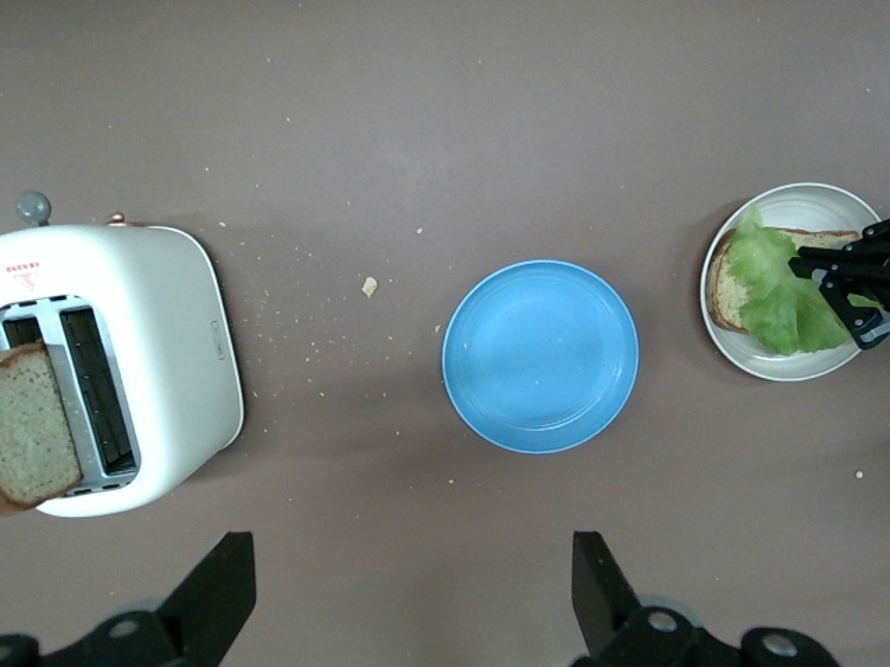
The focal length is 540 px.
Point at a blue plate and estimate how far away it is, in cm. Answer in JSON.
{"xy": [543, 348], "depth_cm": 56.1}
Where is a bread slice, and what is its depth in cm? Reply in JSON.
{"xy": [38, 455], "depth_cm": 37.3}
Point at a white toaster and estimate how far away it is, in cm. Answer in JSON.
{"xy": [121, 299], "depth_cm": 38.9}
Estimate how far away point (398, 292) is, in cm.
55.2
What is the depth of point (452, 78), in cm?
52.0
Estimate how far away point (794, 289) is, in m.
0.515
